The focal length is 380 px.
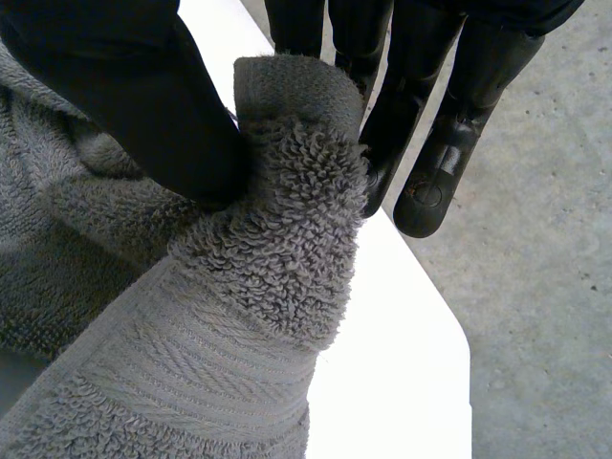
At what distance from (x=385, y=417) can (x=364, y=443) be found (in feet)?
0.16

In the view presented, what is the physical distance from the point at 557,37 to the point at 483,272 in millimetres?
359

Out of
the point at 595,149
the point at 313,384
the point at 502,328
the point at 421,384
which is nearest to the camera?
the point at 313,384

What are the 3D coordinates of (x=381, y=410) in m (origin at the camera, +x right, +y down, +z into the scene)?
(0.074, 0.174, 0.353)

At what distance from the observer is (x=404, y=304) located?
20.45 inches

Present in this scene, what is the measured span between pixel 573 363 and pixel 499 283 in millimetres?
178

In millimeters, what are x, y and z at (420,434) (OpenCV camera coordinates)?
(121, 215, 386)

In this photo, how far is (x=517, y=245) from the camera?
1.971 ft

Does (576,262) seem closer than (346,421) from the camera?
No

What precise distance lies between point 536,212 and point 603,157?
0.11 metres

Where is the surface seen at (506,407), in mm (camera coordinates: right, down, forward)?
(377, 336, 691)

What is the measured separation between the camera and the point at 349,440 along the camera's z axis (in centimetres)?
30.1

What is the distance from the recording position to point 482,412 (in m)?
0.71

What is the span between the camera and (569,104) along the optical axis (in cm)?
52.0

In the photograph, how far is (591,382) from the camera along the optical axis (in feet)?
2.03

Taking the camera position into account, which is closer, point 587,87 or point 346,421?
point 346,421

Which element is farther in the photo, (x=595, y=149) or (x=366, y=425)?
(x=595, y=149)

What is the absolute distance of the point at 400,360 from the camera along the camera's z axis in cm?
42.9

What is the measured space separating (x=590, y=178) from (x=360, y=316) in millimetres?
408

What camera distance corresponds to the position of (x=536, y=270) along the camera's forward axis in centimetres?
60.0

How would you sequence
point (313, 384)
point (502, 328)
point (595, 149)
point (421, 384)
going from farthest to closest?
point (502, 328) → point (595, 149) → point (421, 384) → point (313, 384)

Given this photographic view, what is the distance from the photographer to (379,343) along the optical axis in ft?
1.35

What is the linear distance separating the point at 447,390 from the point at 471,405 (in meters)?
0.29
